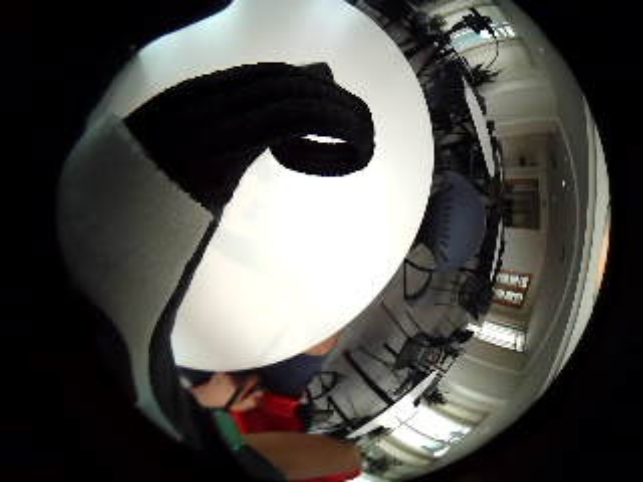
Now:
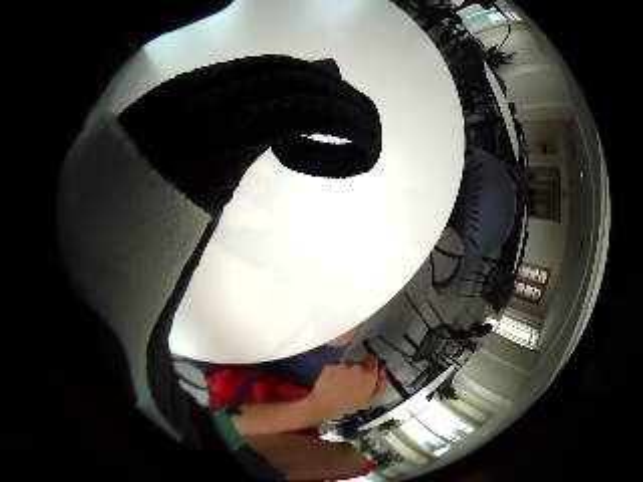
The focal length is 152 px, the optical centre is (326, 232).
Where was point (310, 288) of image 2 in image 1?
[288, 309]
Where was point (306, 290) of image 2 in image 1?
[284, 311]
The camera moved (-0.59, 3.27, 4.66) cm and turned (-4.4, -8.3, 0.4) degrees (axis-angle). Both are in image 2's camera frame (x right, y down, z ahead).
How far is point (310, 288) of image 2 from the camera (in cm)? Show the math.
In image 1: (288, 309)
Lens distortion: too large to triangulate
Depth ≈ 18.2 cm
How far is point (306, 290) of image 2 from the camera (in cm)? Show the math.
In image 1: (284, 311)
Lens distortion: too large to triangulate
Depth ≈ 18.1 cm
